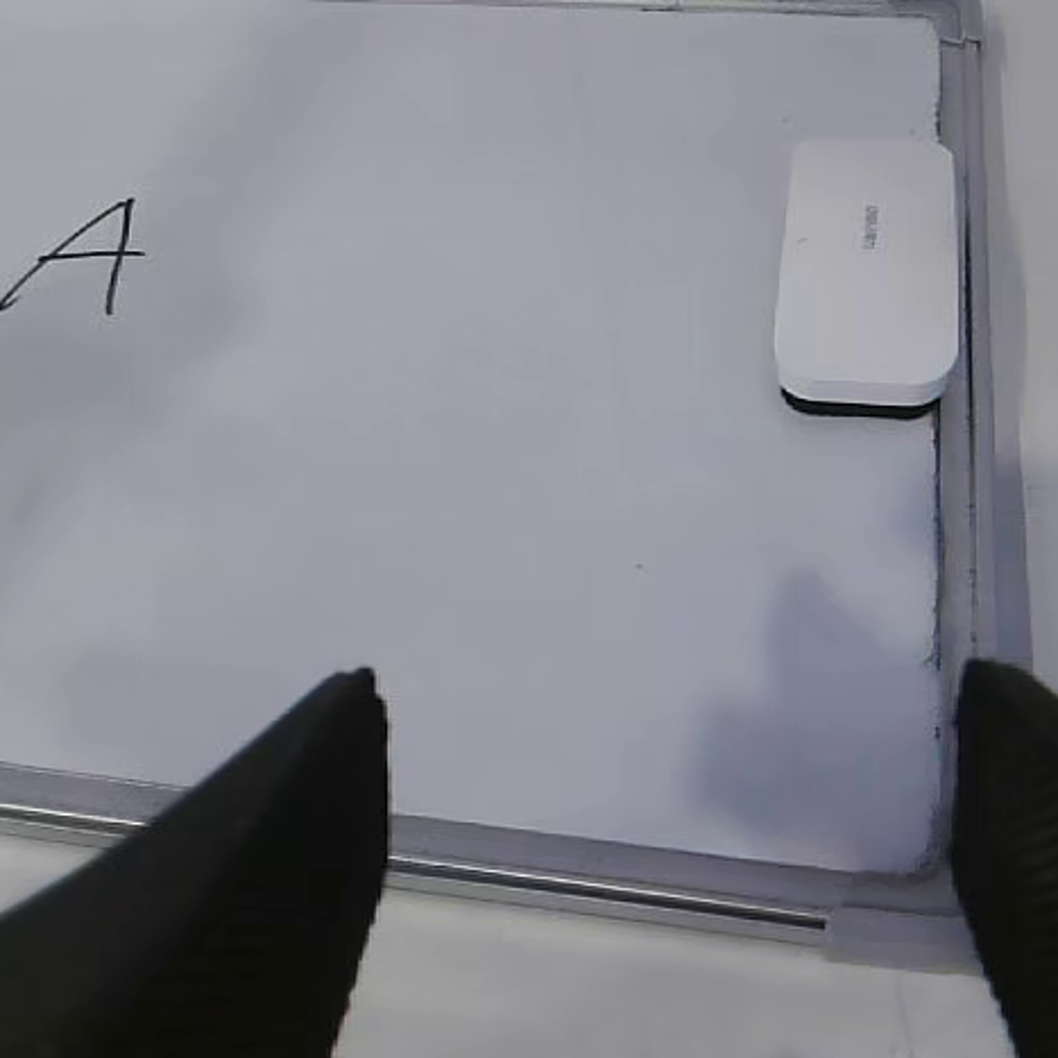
Determine the physical width of the eraser. In millimetres, please. Roughly is fine. Don't use digits.
Answer:
sixty-four millimetres
What's the 3D distance the eraser @ (868, 270) to the blackboard @ (959, 338), in millimetres? Roughly is fine. Don't use digits.
Answer:
forty-three millimetres
